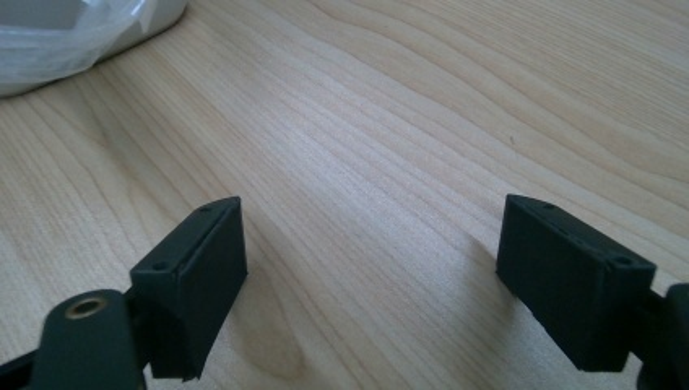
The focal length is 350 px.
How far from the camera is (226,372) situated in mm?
91

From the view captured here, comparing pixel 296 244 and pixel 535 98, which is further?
pixel 535 98

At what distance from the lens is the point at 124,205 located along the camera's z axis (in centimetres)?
11.4

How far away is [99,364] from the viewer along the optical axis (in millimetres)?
46

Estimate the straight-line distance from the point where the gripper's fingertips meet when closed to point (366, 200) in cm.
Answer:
0.6

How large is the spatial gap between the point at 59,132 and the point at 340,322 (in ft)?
0.401

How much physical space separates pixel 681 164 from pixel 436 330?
4.23 inches

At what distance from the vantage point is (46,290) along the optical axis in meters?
0.101

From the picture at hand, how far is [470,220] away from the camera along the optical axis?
11.2 cm

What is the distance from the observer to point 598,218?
0.112m

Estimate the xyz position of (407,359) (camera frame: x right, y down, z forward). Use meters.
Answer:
(0.017, 0.043, 0.092)

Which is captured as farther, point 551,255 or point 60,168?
point 60,168

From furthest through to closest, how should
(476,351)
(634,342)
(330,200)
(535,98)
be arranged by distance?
(535,98)
(330,200)
(476,351)
(634,342)

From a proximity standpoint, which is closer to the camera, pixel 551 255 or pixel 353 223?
pixel 551 255

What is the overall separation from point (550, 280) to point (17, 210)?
0.153 metres

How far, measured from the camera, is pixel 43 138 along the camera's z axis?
0.127m

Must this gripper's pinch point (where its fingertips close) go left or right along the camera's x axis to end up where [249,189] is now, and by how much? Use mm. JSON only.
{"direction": "left", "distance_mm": 40}

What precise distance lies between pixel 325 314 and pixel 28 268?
3.50 inches

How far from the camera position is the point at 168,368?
63mm

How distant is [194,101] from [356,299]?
0.097 meters

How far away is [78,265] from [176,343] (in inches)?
2.59

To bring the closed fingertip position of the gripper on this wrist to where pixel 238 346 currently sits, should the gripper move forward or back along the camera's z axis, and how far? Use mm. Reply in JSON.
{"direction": "back", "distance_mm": 19}

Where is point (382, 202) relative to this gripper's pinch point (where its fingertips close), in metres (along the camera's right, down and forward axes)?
(0.004, -0.004, 0.002)

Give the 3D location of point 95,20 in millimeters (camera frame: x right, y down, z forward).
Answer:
(-105, -74, 148)

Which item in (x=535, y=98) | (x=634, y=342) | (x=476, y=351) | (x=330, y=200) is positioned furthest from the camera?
(x=535, y=98)

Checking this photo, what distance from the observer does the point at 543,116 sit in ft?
0.436

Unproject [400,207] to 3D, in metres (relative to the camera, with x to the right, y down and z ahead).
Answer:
(0.018, 0.004, 0.114)
